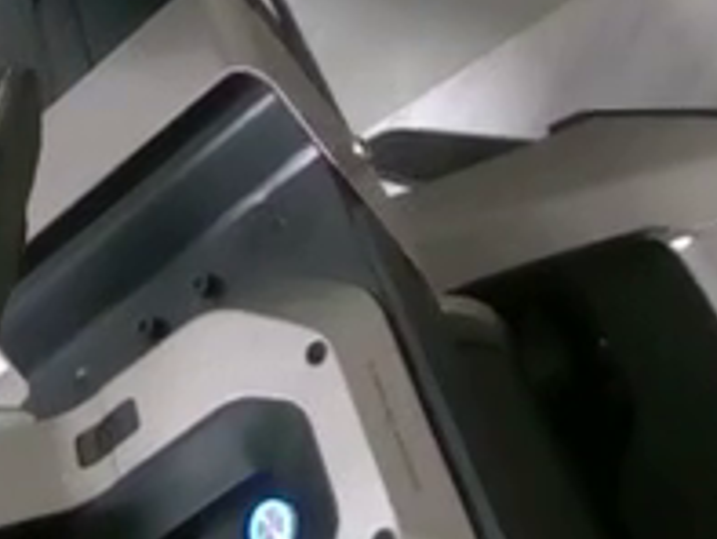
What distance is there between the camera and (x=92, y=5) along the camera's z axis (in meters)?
0.56

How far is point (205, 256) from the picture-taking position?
518mm

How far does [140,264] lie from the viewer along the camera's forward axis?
0.52 metres

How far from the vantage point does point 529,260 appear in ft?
2.31

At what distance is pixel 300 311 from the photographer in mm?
485

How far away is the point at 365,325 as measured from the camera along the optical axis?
475 millimetres

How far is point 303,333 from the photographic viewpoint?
0.47m

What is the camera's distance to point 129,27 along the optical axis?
21.23 inches

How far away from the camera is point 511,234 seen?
0.71 meters
